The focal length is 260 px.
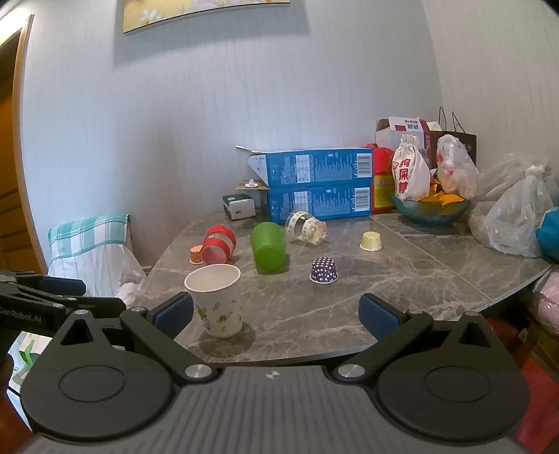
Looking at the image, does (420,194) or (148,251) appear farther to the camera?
(148,251)

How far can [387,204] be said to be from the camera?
2.516 ft

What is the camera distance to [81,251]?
2.668 feet

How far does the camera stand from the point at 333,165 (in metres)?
0.69

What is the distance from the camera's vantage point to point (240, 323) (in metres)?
0.32

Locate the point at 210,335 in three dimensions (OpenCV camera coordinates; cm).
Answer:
(-8.8, 13.1, 31.3)

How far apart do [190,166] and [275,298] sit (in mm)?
696

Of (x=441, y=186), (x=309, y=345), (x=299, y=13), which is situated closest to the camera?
(x=309, y=345)

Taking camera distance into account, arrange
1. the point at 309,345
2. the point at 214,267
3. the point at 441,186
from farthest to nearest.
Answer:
the point at 441,186
the point at 214,267
the point at 309,345

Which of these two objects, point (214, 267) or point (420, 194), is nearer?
point (214, 267)

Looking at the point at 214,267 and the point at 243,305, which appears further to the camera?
the point at 243,305

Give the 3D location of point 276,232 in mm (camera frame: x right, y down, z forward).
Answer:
(-3, -5, 498)

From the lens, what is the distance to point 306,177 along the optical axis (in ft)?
2.29

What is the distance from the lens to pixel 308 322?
1.074 feet

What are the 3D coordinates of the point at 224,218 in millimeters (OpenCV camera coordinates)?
(-180, -54, 859)

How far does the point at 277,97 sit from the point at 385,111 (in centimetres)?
43.7

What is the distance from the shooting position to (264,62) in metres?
0.81

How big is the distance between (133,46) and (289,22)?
24.39 inches

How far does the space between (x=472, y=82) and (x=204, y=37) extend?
1.05 m

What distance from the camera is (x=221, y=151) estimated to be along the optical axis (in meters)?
0.90

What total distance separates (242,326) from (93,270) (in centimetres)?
83.2

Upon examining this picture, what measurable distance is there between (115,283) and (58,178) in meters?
0.56

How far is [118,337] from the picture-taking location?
0.248ft
